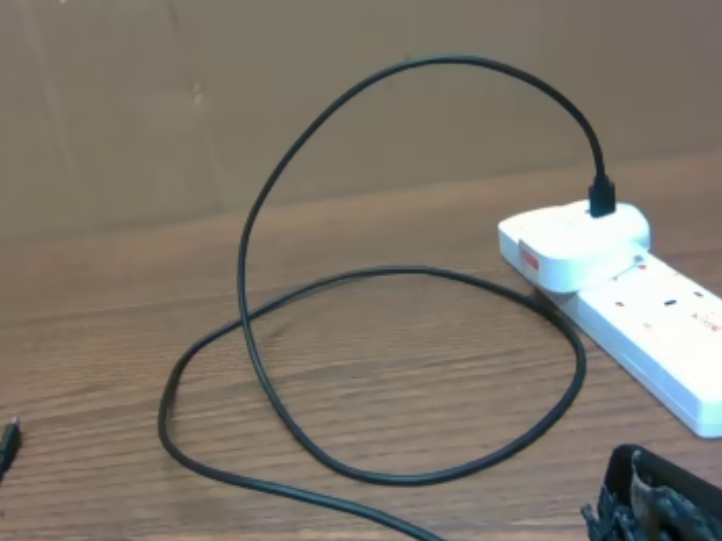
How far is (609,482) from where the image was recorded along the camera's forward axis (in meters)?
0.101

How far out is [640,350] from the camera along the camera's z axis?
1.175 feet

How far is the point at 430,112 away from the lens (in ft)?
1.970

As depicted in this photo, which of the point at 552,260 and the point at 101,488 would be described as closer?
the point at 101,488

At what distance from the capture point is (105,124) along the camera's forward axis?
60.7cm

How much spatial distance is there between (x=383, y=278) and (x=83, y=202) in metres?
0.340

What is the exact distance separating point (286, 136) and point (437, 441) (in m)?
0.352

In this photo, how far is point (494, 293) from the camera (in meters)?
0.457

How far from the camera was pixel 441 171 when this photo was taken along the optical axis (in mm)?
626

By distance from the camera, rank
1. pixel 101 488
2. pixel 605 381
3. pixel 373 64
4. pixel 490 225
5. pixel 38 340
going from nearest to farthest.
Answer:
pixel 101 488 < pixel 605 381 < pixel 38 340 < pixel 490 225 < pixel 373 64

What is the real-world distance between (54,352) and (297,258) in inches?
7.79

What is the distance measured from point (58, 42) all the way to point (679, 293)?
0.532 metres

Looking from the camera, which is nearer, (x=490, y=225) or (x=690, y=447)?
(x=690, y=447)

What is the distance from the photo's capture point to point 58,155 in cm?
62.2

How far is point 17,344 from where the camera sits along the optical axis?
1.587ft

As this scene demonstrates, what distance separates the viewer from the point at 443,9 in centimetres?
56.0

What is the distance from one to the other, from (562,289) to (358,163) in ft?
0.892

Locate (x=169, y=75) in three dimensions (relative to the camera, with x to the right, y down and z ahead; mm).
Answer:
(-175, -178, 585)

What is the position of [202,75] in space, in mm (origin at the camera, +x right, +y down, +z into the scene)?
(-144, -177, 586)

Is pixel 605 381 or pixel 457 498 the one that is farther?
pixel 605 381

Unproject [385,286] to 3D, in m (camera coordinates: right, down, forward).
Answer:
(0.016, 0.011, 0.482)

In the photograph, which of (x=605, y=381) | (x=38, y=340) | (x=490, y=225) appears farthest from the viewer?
(x=490, y=225)

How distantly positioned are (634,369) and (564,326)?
2.03 inches
